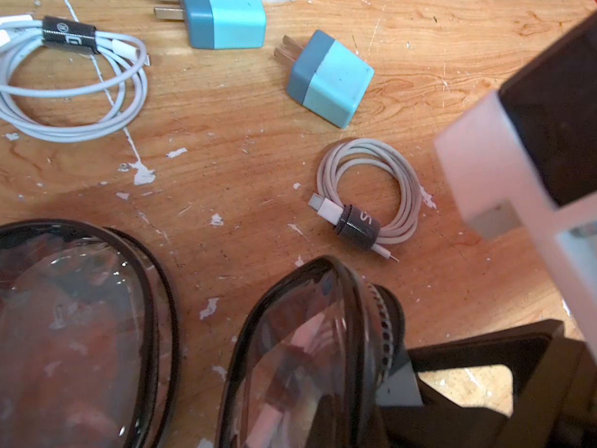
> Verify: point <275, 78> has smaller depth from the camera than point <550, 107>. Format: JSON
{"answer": false}
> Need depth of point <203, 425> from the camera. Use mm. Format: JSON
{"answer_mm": 158}
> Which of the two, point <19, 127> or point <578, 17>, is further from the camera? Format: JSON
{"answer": "point <578, 17>"}
